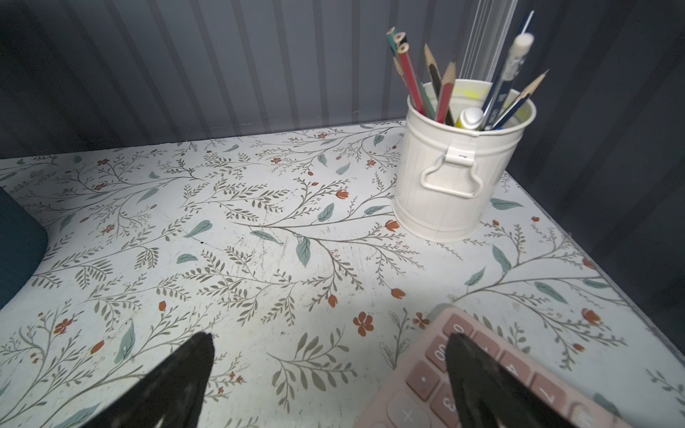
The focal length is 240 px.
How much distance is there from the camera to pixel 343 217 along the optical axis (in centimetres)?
27.6

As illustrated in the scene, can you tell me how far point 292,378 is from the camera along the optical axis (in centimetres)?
17.3

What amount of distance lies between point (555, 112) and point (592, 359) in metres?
0.266

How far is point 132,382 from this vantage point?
17.9cm

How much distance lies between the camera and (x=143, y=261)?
0.255 m

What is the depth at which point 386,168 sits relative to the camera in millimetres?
333

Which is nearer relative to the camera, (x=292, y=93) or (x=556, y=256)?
(x=556, y=256)

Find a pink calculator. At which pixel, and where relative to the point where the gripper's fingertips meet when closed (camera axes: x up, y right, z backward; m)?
(426,382), offset (-0.052, 0.062, -0.058)

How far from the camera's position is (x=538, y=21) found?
0.316 meters

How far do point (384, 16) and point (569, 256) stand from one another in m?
0.356

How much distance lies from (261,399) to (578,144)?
1.295ft

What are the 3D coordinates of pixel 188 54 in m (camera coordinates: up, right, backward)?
(0.227, -0.221, -0.375)

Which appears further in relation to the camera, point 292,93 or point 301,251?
point 292,93

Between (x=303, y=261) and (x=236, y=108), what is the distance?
0.327 metres

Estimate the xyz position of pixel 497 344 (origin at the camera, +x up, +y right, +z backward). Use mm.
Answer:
(-85, 113, -162)

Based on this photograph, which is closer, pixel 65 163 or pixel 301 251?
pixel 301 251

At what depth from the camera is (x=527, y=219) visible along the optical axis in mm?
254

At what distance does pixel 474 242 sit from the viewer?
0.783 ft
